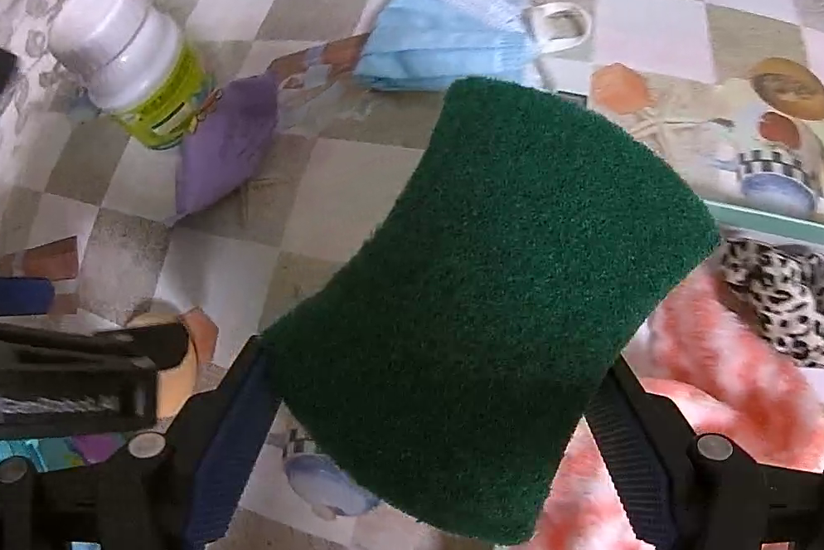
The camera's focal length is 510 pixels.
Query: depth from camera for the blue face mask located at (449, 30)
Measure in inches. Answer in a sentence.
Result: The range from the camera to the blue face mask located at (449, 30) is 9.2in.
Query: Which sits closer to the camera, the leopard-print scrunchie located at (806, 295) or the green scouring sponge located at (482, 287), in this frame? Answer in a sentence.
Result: Checking the leopard-print scrunchie located at (806, 295) against the green scouring sponge located at (482, 287), the one with less depth is the green scouring sponge.
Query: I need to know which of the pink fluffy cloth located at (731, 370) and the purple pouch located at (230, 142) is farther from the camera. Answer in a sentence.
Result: Between the pink fluffy cloth located at (731, 370) and the purple pouch located at (230, 142), the one lying at greater depth is the purple pouch.
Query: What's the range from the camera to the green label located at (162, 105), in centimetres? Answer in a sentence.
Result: The green label located at (162, 105) appears at a camera distance of 22.4cm.
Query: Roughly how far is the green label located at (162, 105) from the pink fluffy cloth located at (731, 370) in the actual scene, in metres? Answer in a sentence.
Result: Measured in 3D, the distance from the green label located at (162, 105) to the pink fluffy cloth located at (731, 370) is 0.271m.
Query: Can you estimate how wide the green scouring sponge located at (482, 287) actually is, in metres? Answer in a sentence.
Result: The estimated width of the green scouring sponge located at (482, 287) is 0.057m.
